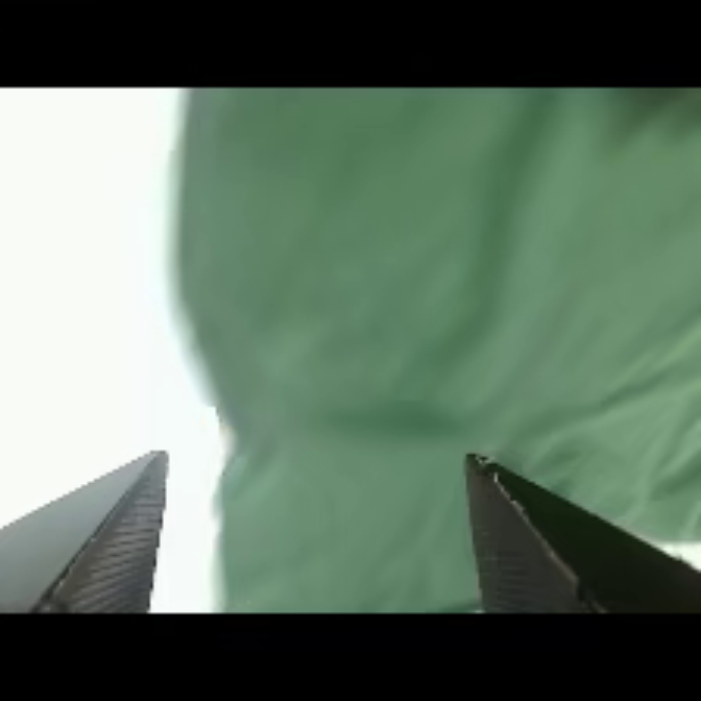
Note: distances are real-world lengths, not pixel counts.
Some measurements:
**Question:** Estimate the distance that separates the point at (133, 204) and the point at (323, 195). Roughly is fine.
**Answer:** 62 mm

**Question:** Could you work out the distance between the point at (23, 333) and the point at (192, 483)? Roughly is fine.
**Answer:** 87 mm

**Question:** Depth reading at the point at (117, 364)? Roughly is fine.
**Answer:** 237 mm

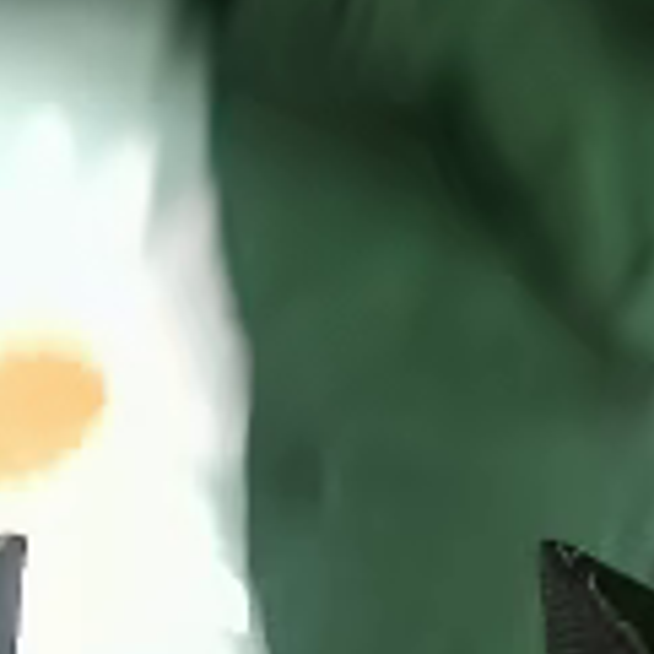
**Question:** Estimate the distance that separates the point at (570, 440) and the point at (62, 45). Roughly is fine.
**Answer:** 196 mm

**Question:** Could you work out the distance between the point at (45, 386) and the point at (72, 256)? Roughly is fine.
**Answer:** 27 mm

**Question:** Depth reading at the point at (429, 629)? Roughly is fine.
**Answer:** 363 mm

